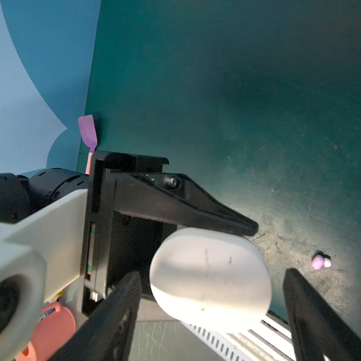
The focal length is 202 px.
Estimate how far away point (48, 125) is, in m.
0.597
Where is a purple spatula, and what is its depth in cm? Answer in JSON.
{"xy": [88, 132], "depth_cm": 58.1}
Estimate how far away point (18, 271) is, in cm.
6.8
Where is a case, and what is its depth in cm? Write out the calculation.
Pixel: (210, 274)
Edge pixels: (151, 264), (271, 294)
Size in the image = √((271 - 151)² + (294 - 264)²) = 124 px
Actual size ≈ 5.9 cm
Distance = focal length × actual size / size in the image = 202 × 5.9 / 124 = 9.6 cm
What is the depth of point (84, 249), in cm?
12.6
